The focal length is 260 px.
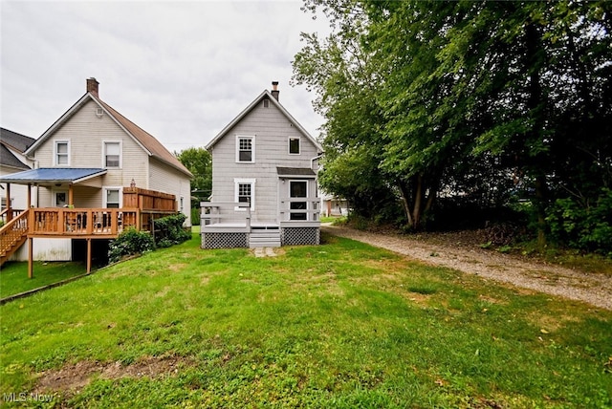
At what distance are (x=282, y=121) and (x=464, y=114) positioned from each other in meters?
8.54

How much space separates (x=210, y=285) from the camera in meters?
5.54

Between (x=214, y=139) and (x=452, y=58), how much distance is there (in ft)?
33.7

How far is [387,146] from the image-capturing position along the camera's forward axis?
9328mm

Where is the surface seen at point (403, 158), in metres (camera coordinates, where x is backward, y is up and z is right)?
(-10.45, 1.90, 3.98)

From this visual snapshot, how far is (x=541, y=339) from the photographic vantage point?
10.7 feet

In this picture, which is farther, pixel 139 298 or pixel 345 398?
pixel 139 298

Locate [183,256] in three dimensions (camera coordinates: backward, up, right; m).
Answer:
(-8.77, -1.79, -4.22)

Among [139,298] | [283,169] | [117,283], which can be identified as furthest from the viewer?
[283,169]

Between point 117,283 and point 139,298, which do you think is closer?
point 139,298

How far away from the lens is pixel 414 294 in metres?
4.88

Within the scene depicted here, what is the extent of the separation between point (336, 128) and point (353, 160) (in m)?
2.53

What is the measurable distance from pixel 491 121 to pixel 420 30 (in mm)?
3624

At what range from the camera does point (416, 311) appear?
4129mm

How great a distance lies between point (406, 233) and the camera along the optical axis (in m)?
13.7

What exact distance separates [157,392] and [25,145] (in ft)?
98.9

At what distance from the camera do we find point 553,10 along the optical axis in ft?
16.1

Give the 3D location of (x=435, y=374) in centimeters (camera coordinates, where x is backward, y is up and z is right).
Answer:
(-264, -176, 134)

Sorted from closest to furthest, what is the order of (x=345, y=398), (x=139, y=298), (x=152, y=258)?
(x=345, y=398) → (x=139, y=298) → (x=152, y=258)

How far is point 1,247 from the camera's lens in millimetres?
10242

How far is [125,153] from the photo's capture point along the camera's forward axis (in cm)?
1355

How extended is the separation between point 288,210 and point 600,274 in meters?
9.05

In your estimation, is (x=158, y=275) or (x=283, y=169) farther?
(x=283, y=169)
